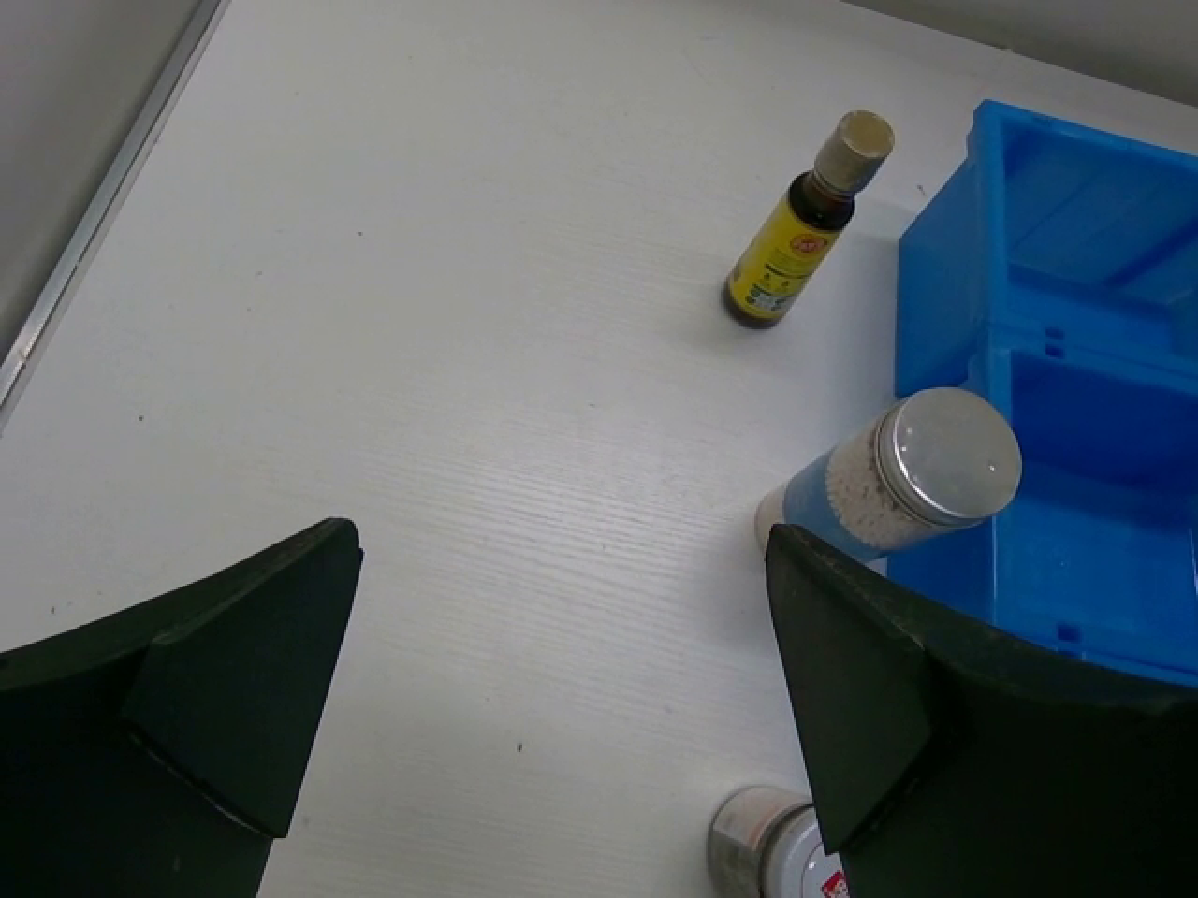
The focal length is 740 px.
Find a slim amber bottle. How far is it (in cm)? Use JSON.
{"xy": [762, 285], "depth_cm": 43.2}
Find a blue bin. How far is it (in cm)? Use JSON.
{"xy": [1075, 337], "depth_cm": 36.8}
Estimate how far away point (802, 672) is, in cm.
12.6
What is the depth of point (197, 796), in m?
0.091
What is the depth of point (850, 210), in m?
0.375
